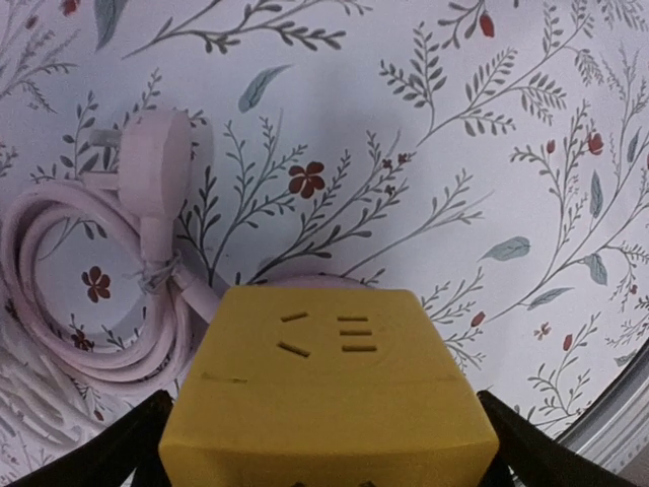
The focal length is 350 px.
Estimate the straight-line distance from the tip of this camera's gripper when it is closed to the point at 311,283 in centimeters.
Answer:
5.7

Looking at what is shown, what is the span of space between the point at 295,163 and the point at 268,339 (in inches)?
2.85

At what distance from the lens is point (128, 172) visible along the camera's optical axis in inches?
3.60

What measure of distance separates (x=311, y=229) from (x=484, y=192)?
73 millimetres

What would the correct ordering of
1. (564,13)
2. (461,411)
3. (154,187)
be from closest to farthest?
(461,411) < (154,187) < (564,13)

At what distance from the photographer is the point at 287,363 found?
0.066 meters

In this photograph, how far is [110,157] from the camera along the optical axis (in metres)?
0.121

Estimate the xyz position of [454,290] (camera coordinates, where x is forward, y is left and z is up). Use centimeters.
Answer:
(14.2, -5.8, -2.3)

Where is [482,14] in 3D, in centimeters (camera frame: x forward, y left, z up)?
(11.5, -6.8, 9.5)

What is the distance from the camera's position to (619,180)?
0.444 feet

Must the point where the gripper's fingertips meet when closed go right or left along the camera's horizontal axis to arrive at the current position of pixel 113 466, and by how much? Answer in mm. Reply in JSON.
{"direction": "left", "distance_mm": 48}

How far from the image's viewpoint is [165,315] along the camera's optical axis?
0.420 ft

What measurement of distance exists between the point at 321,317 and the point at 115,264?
101 millimetres

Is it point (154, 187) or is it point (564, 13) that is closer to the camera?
point (154, 187)

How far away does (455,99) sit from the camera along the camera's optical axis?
0.123 meters

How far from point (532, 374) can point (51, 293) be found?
0.841 ft

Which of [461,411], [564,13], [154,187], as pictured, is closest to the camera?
[461,411]

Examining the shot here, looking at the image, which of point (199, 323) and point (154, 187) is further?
point (199, 323)

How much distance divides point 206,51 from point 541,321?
19.7 cm

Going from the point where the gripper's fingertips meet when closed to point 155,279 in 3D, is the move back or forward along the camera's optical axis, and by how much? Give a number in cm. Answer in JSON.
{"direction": "forward", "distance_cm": 2.1}

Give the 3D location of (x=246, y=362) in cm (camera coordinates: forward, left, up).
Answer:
(6.6, 1.5, -2.5)

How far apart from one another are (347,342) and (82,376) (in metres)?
0.148

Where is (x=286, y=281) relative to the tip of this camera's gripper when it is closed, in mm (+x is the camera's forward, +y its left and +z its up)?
(44, 14, 35)

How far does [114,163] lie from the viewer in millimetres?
121

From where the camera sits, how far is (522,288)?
145 millimetres

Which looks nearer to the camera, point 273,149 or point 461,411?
point 461,411

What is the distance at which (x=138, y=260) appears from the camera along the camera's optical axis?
12.8 cm
